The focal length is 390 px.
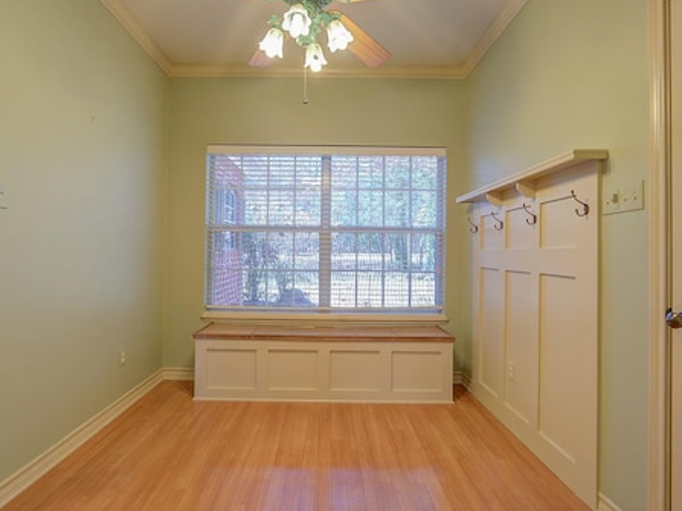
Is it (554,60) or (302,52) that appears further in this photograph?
(302,52)

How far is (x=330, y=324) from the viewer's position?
140 inches

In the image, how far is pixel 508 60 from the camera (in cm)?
272

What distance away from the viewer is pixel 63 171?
6.81 ft

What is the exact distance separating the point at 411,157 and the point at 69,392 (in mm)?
3127

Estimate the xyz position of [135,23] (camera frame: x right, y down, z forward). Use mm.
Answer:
(-1517, -1701, 2766)

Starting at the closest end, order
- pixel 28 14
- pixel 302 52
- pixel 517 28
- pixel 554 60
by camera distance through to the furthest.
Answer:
pixel 28 14 < pixel 554 60 < pixel 517 28 < pixel 302 52

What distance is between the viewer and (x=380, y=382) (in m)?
3.13

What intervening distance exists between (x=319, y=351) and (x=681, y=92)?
256 cm

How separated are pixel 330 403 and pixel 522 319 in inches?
61.0

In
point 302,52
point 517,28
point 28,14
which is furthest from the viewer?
point 302,52

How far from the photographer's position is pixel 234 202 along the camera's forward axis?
3.59 metres

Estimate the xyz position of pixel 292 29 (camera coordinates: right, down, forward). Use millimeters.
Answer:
(-228, -1031, 1758)

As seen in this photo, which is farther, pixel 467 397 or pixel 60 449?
pixel 467 397

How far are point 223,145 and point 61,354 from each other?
7.10ft

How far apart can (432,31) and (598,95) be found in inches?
60.1

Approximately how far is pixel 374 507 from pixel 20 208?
2159 mm

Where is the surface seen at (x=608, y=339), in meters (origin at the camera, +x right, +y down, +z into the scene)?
(1.16, 0.36, 1.78)

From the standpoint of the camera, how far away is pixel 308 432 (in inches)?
101

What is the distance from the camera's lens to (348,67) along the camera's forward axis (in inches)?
136

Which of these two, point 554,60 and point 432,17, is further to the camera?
point 432,17

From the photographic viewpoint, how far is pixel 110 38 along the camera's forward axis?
99.4 inches

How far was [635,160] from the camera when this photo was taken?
162 centimetres
